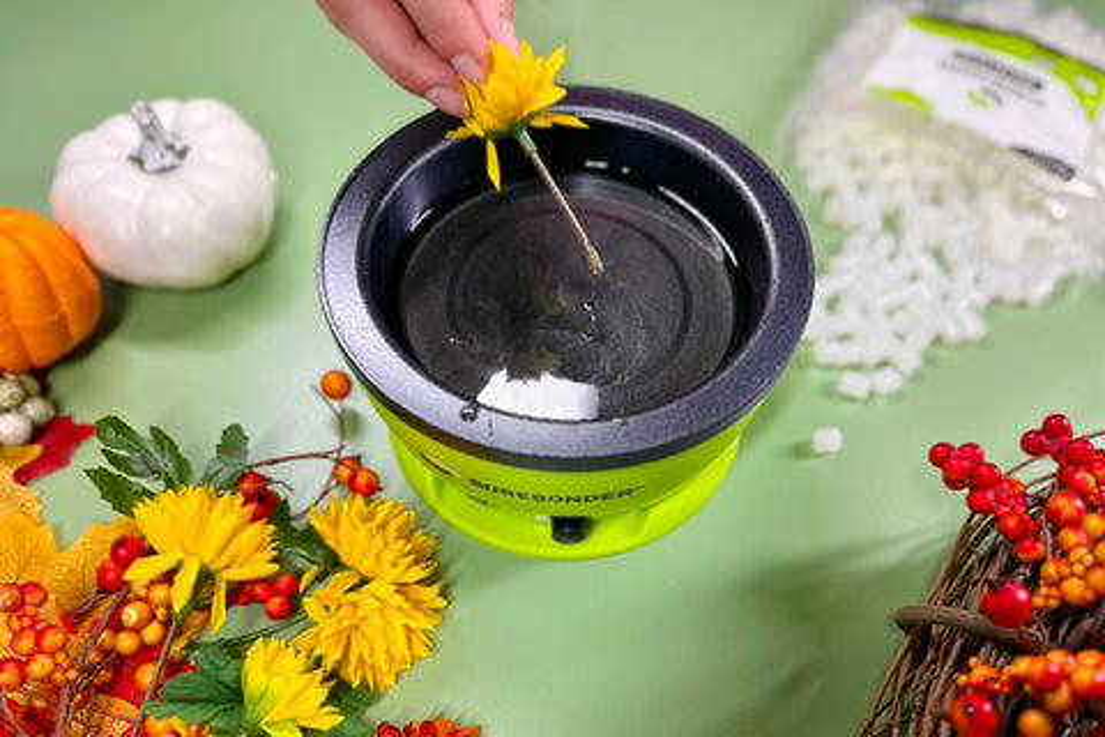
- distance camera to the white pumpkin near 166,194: 610 millimetres
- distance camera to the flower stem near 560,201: 521 millimetres
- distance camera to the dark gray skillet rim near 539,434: 493 millimetres
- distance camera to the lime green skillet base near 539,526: 573 millimetres
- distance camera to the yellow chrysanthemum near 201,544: 529 millimetres
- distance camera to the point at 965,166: 674 millimetres
